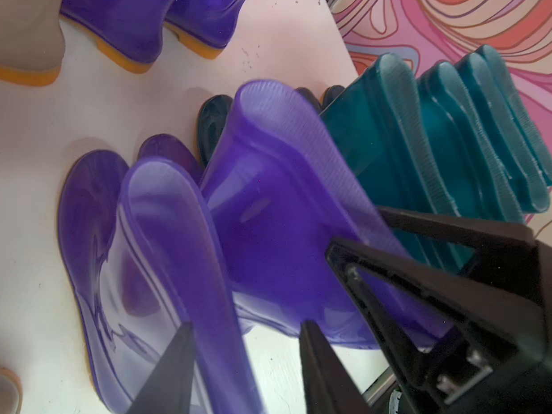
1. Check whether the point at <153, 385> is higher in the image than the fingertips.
no
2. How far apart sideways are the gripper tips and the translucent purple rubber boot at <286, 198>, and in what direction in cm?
2.3 centimeters to the right
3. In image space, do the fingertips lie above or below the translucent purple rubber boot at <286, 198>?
below
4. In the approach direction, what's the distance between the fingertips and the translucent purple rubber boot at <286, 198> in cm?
~8.5 centimeters
